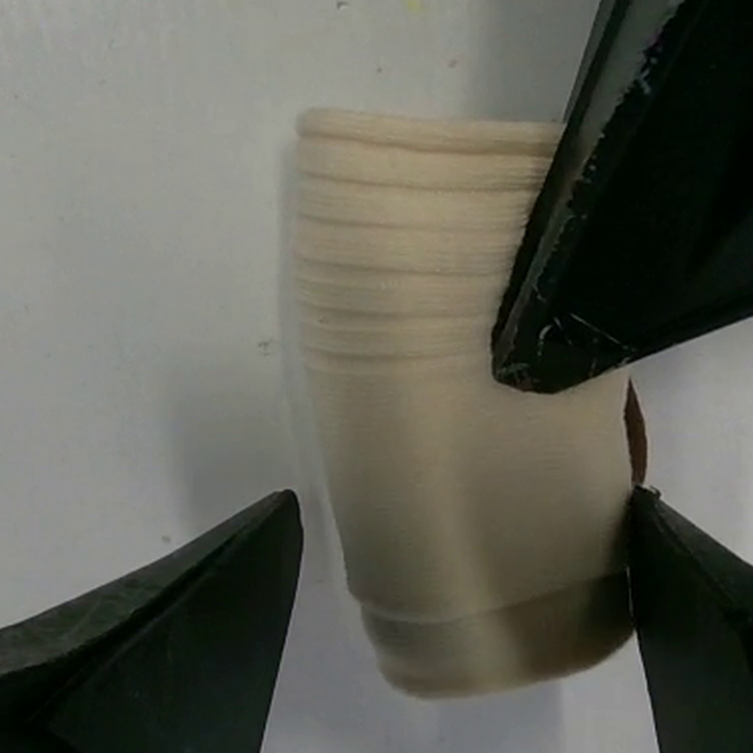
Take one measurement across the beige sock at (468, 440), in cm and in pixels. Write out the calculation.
Real size ≈ 9.6 cm
Opposite edges: (419, 117), (507, 688)
Size in pixels = √((507 − 419)² + (688 − 117)²) = 578 px
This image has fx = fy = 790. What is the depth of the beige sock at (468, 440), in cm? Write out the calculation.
Distance from the camera = focal length × real size / size in pixels = 790 × 9.6 / 578 = 13.1 cm
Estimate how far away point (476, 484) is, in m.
0.131
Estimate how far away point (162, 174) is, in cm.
13.3
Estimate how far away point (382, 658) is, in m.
0.141
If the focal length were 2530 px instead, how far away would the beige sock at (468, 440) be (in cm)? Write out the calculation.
Distance from the camera = focal length × real size / size in pixels = 2530 × 9.6 / 578 = 42.0 cm
